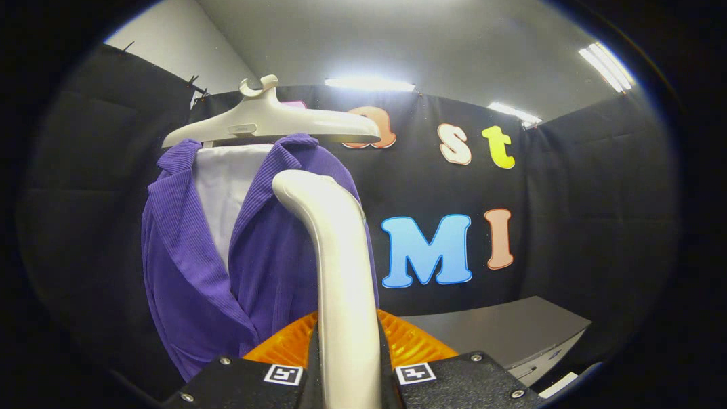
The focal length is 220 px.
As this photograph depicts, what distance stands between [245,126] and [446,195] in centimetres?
78.5

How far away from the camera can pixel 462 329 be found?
41.4 centimetres

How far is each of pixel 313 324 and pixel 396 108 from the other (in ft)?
3.454

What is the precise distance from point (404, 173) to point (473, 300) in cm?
67.7

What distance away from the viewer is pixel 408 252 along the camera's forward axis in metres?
0.797

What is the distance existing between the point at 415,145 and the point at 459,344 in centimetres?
84.5

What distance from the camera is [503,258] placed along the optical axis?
828mm

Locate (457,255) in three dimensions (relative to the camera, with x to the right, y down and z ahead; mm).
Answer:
(374, 227, 807)

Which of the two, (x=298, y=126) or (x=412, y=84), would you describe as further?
(x=412, y=84)

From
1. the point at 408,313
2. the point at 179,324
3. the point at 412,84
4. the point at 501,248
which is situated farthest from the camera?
the point at 412,84

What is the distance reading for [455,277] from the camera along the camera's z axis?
0.785 m

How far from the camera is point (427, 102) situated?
99.3 cm

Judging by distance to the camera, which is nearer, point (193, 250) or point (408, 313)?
point (193, 250)

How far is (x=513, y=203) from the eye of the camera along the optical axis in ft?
2.955

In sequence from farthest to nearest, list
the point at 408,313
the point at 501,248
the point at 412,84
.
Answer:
1. the point at 412,84
2. the point at 501,248
3. the point at 408,313

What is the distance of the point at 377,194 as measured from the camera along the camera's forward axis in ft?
2.763

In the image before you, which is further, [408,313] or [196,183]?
[408,313]

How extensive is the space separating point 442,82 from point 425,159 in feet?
8.131

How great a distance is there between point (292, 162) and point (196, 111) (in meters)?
1.180

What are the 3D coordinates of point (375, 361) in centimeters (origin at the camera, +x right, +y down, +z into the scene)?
(0.7, 8.4, 7.8)

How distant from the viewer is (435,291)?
76.6cm

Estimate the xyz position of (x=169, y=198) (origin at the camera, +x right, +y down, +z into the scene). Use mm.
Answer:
(-243, -13, 201)

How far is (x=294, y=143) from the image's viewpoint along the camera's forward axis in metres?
0.256
